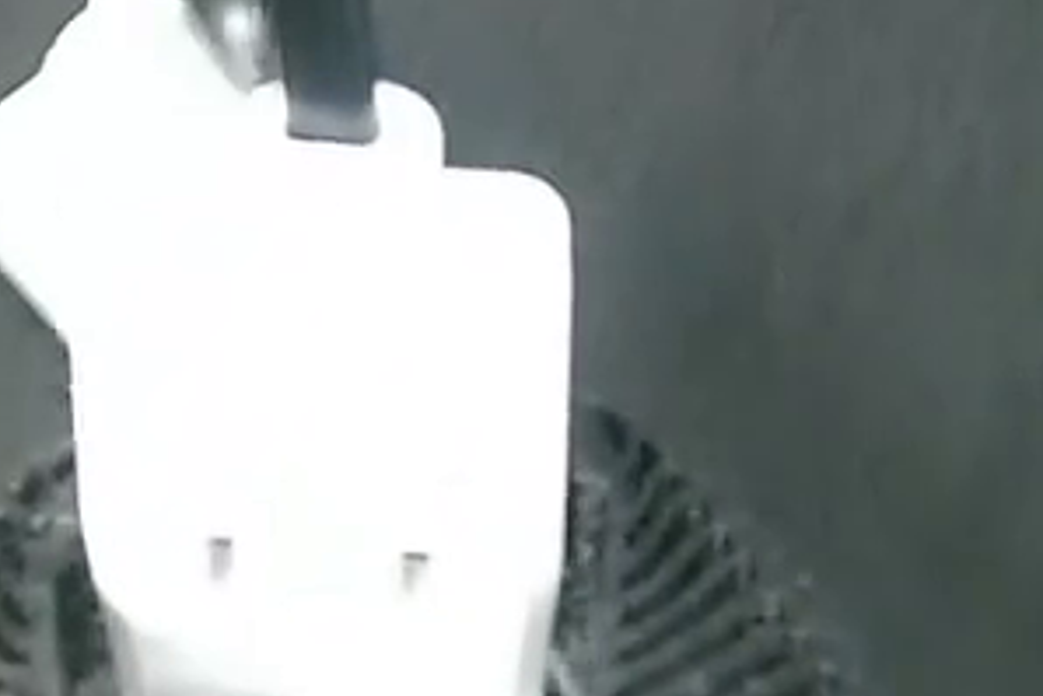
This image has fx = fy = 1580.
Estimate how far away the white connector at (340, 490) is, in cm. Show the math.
Actual span ≈ 3.2 cm
Endpoints: (91, 560), (566, 427)
Span in the image = √((566 − 91)² + (560 − 427)²) = 493 px
Distance from the camera = focal length × actual span / span in the image = 1580 × 3.2 / 493 = 10.3 cm
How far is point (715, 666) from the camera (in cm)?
9.9
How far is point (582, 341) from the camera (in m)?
0.174
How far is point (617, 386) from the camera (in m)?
0.173
